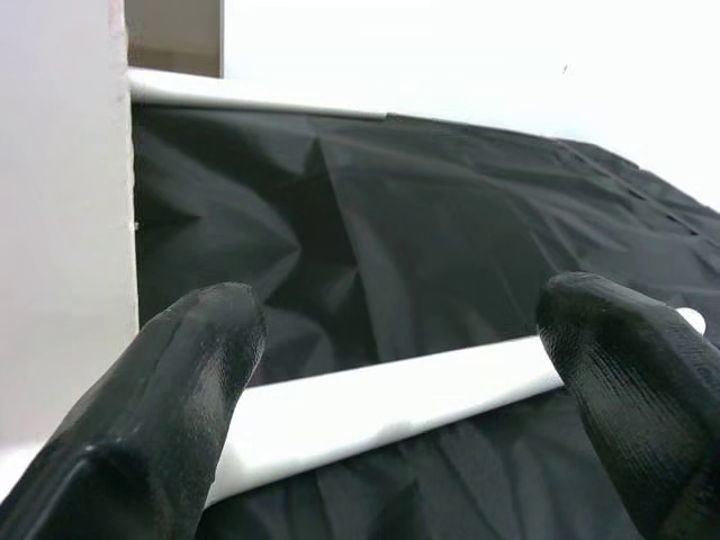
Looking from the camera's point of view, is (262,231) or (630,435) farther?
(262,231)

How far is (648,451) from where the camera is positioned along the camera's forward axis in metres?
0.07

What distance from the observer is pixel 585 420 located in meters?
0.09

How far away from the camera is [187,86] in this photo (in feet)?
1.39

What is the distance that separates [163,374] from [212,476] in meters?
0.02

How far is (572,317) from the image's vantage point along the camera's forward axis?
88mm

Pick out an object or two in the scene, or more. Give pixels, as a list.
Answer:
- leg (383, 398)

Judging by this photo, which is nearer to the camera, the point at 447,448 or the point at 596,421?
the point at 596,421

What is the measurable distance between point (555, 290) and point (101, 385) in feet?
0.27

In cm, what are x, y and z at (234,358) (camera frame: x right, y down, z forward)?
(-2.2, 1.5, 8.0)

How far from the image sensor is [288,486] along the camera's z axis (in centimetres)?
16.9

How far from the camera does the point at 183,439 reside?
63 mm

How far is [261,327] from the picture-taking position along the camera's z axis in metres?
0.10

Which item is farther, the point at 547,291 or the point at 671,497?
the point at 547,291

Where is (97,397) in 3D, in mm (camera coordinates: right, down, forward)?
(-35, 17, 61)

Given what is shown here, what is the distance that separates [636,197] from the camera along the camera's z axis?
0.56 metres

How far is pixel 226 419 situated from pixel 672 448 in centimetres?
6.8
